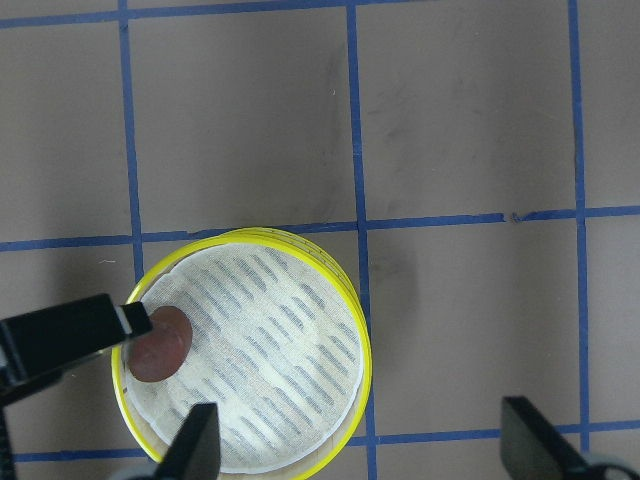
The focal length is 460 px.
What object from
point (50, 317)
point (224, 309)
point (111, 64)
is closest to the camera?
point (50, 317)

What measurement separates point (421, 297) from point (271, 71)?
0.29 m

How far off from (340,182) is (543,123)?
0.749 ft

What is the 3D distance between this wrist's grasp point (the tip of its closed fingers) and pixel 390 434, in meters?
0.40

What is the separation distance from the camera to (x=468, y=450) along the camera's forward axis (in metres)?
0.52

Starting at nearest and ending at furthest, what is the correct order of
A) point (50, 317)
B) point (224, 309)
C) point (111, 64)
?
1. point (50, 317)
2. point (224, 309)
3. point (111, 64)

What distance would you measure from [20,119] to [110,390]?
0.31 metres

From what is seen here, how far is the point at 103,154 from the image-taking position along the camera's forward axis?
1.640ft

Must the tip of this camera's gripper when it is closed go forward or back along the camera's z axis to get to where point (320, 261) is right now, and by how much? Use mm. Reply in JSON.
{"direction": "forward", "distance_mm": 229}

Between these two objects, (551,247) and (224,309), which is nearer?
(224,309)

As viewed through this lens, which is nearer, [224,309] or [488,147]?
[224,309]

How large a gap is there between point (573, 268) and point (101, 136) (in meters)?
0.54

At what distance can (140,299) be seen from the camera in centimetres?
39.9

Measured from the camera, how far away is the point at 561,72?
49.5 cm

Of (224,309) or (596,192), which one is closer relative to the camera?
(224,309)

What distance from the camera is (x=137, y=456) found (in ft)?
1.70

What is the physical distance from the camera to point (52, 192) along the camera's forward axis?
19.76 inches

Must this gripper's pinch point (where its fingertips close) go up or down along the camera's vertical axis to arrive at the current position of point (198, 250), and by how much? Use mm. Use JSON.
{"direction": "up", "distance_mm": 48}

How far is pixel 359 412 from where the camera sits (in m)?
0.41

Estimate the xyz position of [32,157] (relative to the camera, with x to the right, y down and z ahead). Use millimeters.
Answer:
(-319, -86, 500)

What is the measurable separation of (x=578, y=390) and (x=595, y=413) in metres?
0.03

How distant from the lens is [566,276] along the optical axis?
50.8cm

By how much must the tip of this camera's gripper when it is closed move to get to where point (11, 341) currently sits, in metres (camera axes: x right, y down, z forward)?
(-0.164, -0.009, 0.065)

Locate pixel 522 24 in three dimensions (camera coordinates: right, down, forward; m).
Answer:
(0.210, -0.228, 0.493)

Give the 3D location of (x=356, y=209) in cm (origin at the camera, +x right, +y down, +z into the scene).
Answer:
(3.3, -3.0, 50.4)

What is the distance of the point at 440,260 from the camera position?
0.51 meters

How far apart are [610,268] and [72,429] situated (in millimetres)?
625
